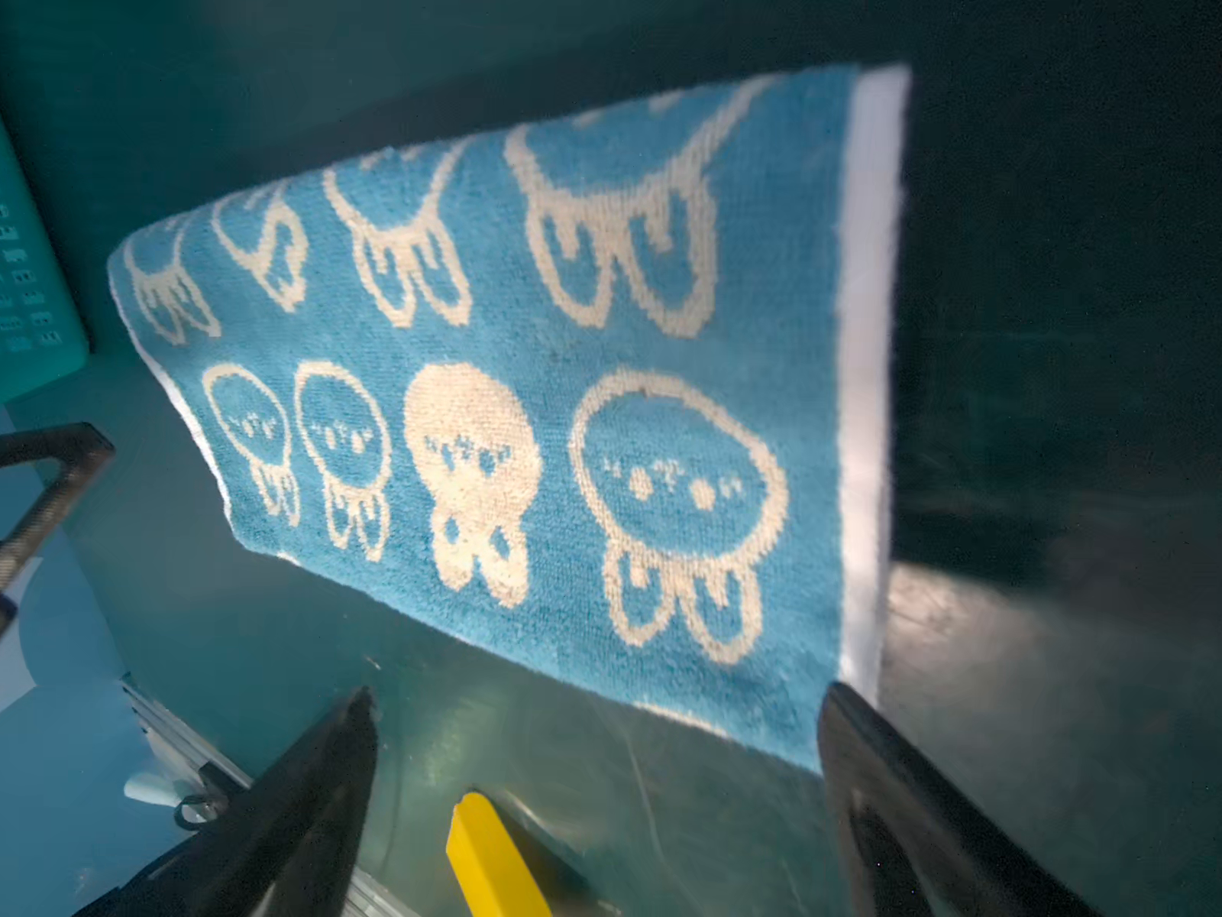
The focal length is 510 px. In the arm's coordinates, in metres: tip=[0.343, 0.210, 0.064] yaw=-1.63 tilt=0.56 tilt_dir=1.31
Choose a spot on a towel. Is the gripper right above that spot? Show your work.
Towel: pixel (517, 361)
Spot straight below the gripper: (657, 605)
Error right in the picture ≈ -0.037 m
Error up in the picture ≈ 0.052 m
Picture right, in the arm's axes = (cos(yaw), sin(yaw)) = (cos(-1.63), sin(-1.63)) = (-0.059, -0.998)
Picture up, in the arm's axes = (-sin(yaw), cos(yaw)) = (0.998, -0.059)
Move = error right × picture right + error up × picture up = -0.037 × (-0.059, -0.998) + 0.052 × (0.998, -0.059) = (0.054, 0.034) m
Target = tip + move = (0.343, 0.210) + (0.054, 0.034) = (0.397, 0.244) m
Distance to move = √(0.054² + 0.034²) = 0.064 m
Lined up (within 0.02 m)? 0.064 ≥ 0.02, so no
